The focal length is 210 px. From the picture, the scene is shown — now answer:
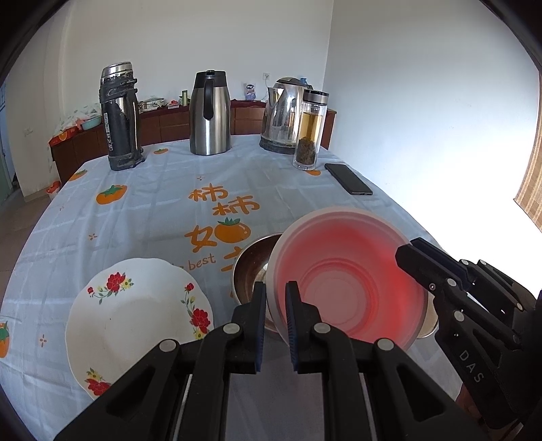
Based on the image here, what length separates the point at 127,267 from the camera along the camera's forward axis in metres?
0.201

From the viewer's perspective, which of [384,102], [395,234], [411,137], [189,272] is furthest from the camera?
[384,102]

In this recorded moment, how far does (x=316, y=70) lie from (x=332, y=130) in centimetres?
90.1

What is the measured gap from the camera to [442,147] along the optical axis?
1.036 m

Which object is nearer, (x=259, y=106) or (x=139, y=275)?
(x=139, y=275)

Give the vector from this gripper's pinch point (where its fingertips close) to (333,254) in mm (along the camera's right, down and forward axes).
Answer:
(49, -18, 35)

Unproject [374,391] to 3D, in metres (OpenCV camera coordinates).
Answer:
(0.036, 0.056, 0.052)

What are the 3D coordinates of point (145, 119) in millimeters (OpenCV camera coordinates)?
(-1310, -1170, 1611)

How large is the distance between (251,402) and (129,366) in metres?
0.131

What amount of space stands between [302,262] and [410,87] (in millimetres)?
1887

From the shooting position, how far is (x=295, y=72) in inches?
80.78

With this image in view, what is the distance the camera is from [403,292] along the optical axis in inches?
5.25

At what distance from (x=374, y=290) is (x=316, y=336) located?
0.352 feet

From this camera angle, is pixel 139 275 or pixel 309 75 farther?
pixel 309 75

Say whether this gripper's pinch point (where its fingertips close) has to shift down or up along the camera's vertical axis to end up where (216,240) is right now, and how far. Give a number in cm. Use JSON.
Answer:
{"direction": "up", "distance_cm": 2.5}

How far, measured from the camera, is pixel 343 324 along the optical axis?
15.3 cm

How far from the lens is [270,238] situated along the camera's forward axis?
0.777 ft

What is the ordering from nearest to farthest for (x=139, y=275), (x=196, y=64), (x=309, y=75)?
(x=139, y=275) < (x=196, y=64) < (x=309, y=75)

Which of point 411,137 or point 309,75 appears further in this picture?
point 309,75

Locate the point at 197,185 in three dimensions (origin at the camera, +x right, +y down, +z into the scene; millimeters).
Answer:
(-164, -106, 426)

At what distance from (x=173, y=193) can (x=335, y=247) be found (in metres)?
0.362

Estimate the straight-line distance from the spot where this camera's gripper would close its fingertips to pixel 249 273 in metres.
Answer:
0.086

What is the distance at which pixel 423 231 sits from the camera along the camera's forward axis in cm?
38.3

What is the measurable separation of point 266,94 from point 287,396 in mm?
2769

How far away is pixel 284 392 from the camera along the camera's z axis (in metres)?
0.160

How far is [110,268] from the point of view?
0.192m

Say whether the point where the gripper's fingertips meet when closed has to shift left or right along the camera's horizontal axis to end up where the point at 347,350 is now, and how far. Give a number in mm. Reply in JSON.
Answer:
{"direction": "right", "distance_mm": 27}
